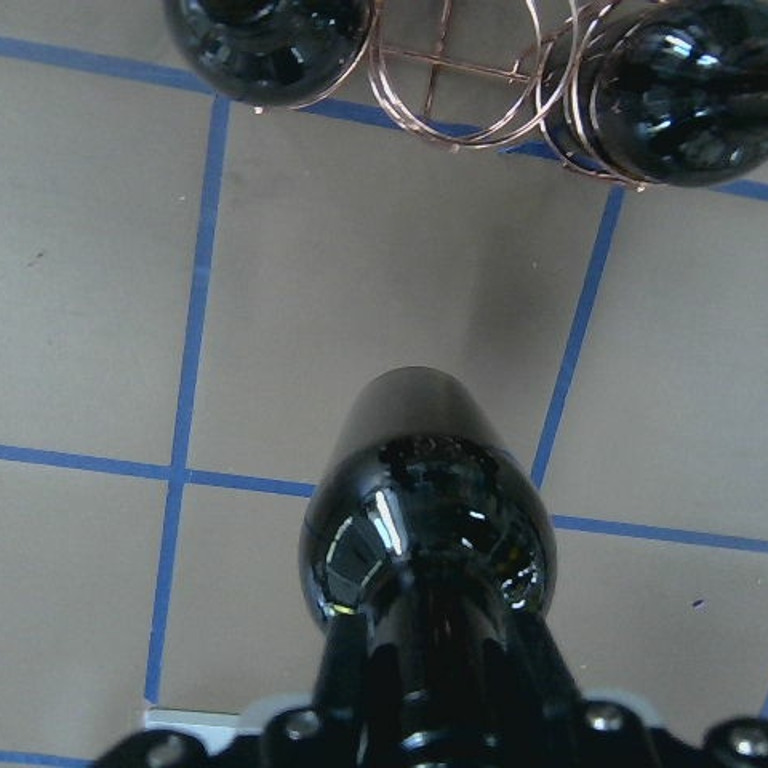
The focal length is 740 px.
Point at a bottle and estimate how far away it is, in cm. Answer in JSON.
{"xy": [264, 52], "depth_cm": 25.1}
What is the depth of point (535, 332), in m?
0.471
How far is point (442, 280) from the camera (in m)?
0.456
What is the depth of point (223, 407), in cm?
47.2
